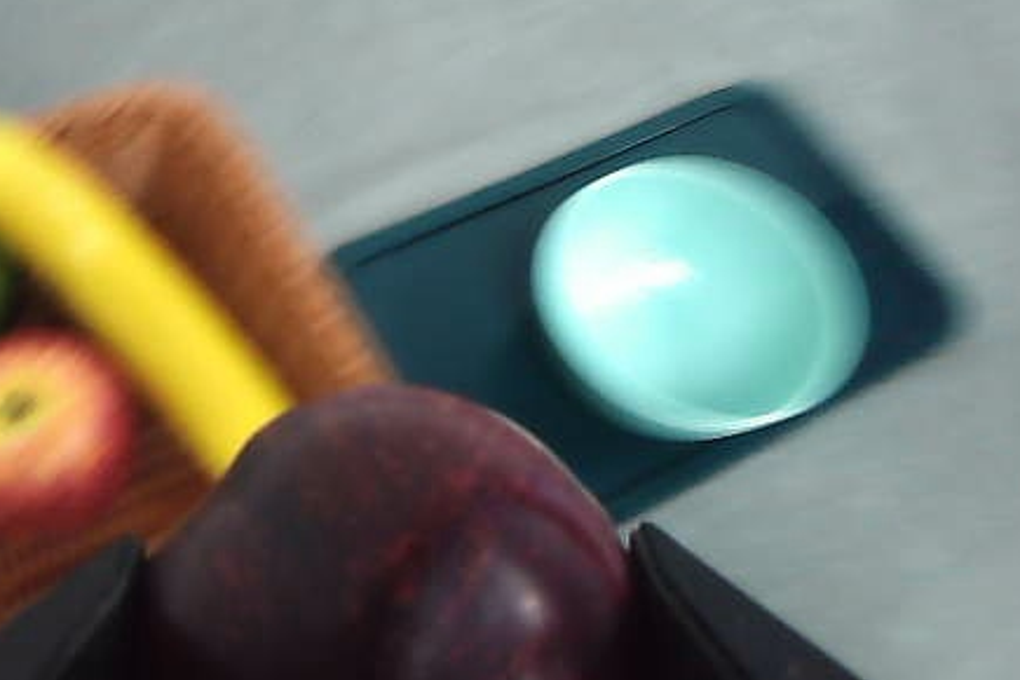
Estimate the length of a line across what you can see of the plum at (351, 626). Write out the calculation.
Physical size ≈ 4.8 cm
Edge pixels: (146, 626), (629, 626)
Size in pixels = 629 - 146 = 483 px
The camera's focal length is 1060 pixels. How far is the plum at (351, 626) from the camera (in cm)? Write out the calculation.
Distance from the camera = focal length · physical size / size in pixels = 1060 · 4.8 / 483 = 10.5 cm
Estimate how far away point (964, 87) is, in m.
0.574
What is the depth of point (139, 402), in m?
0.414
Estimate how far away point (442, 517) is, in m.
0.102
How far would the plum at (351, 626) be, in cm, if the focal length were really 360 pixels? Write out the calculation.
Distance from the camera = focal length · physical size / size in pixels = 360 · 4.8 / 483 = 3.6 cm
